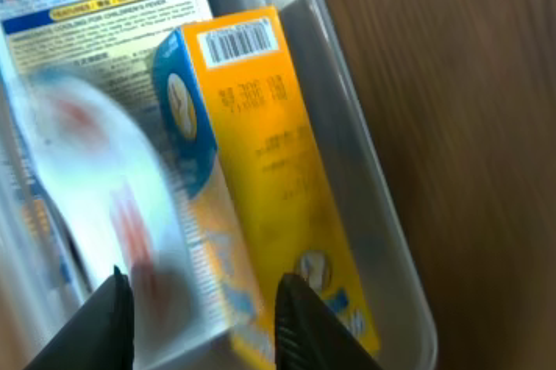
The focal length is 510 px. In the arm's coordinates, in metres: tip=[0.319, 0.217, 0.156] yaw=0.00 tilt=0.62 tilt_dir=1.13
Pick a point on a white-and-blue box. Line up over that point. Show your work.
White-and-blue box: at (85, 7)
Going straight down, the gripper lands at: (107, 238)
Offset right in the image ~ -0.017 m
Offset up in the image ~ 0.105 m
Image right, in the arm's axes = (cos(yaw), sin(yaw)) = (cos(0.00), sin(0.00)) = (1.000, 0.000)
Image up, in the arm's axes = (-sin(yaw), cos(yaw)) = (0.000, 1.000)
Move = offset right * image right + offset up * image up = -0.017 * (1.000, 0.000) + 0.105 * (0.000, 1.000) = (-0.017, 0.105) m
Target = tip + move = (0.319, 0.217) + (-0.017, 0.105) = (0.302, 0.322) m
Length of the move = sqrt((-0.017)**2 + 0.105**2) = 0.106 m
Lined up before the move (within 0.02 m)? 0.106 >= 0.02, so no
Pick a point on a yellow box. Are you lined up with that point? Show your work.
Yellow box: at (274, 147)
Going straight down, the gripper lands at: (107, 238)
Offset right in the image ~ 0.049 m
Offset up in the image ~ 0.039 m
Image right, in the arm's axes = (cos(yaw), sin(yaw)) = (cos(0.00), sin(0.00)) = (1.000, 0.000)
Image up, in the arm's axes = (-sin(yaw), cos(yaw)) = (0.000, 1.000)
Move = offset right * image right + offset up * image up = 0.049 * (1.000, 0.000) + 0.039 * (0.000, 1.000) = (0.049, 0.039) m
Target = tip + move = (0.319, 0.217) + (0.049, 0.039) = (0.368, 0.256) m
Length of the move = sqrt(0.049**2 + 0.039**2) = 0.063 m
Lined up (within 0.02 m)? 0.063 >= 0.02, so no
